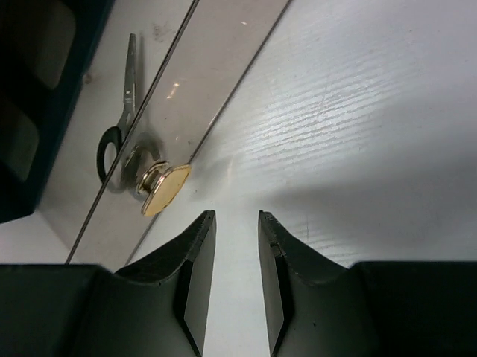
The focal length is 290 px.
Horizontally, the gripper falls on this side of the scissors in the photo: right
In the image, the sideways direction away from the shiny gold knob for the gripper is right.
